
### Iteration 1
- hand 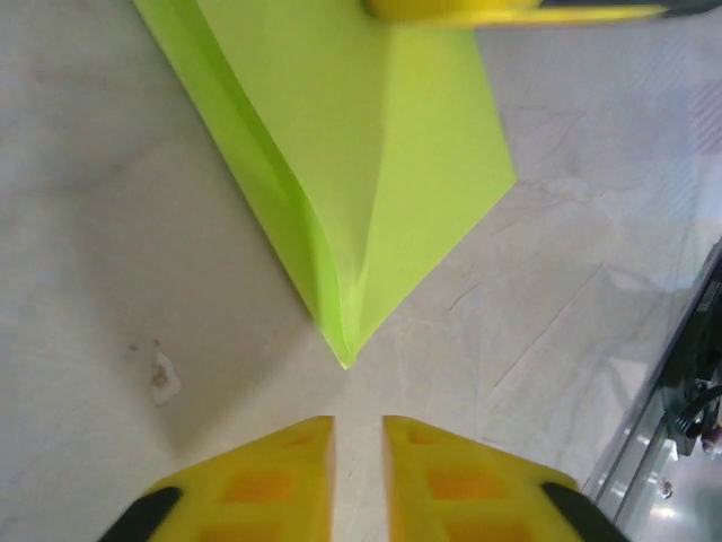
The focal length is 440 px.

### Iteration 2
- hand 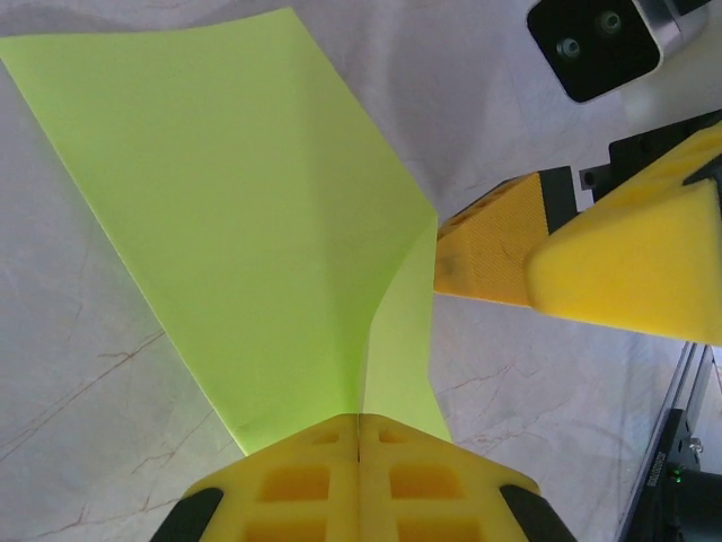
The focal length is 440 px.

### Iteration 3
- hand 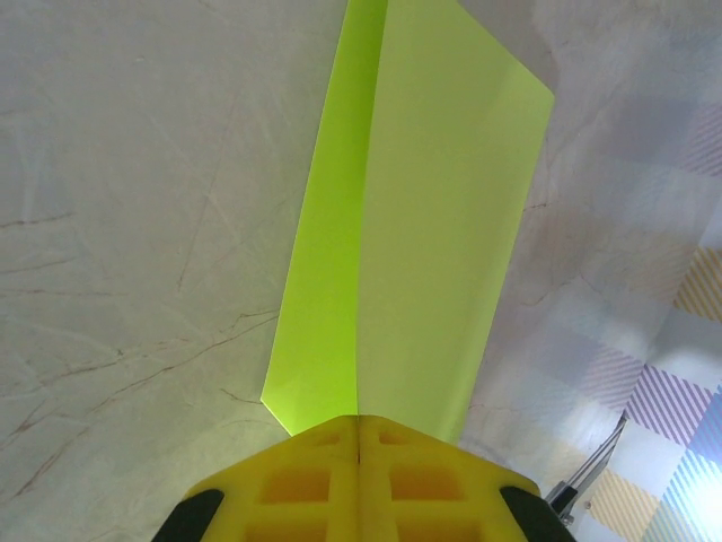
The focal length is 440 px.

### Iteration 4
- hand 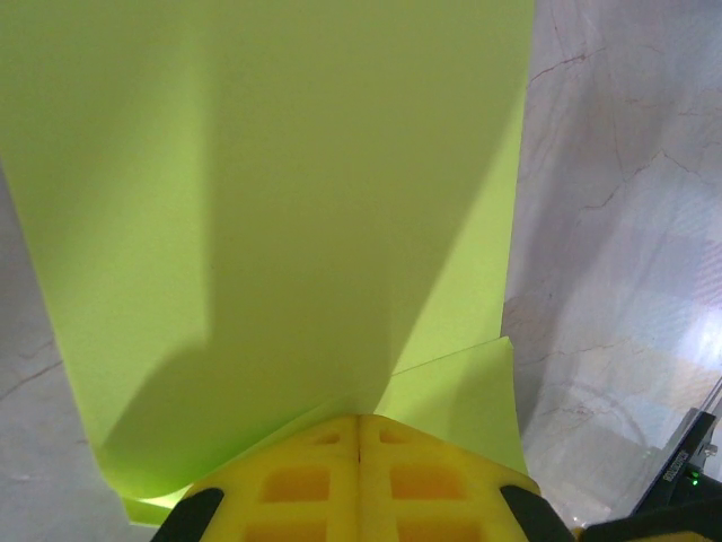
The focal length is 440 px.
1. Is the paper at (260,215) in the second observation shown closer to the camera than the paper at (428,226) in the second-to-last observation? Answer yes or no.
No
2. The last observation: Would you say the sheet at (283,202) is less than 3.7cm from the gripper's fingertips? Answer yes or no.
No
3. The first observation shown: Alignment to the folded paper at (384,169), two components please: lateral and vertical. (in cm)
Right: 0.7cm and up: 4.6cm
